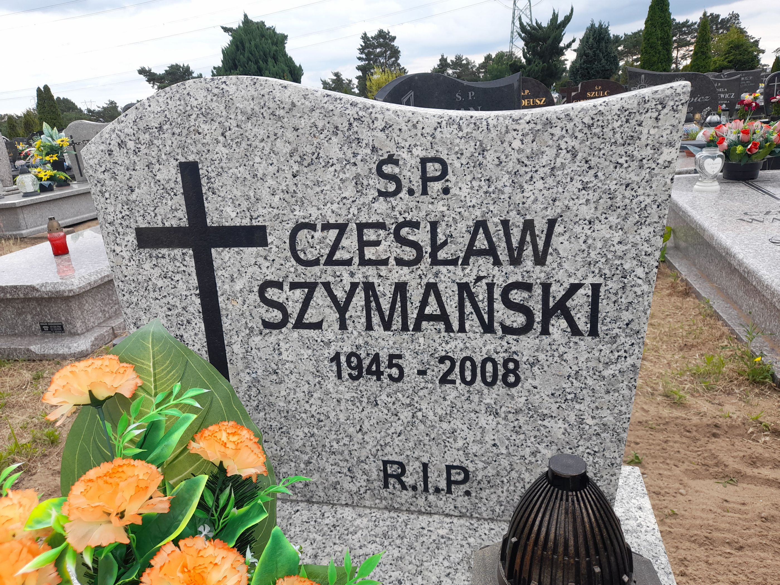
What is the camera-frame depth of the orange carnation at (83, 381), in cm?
50.0
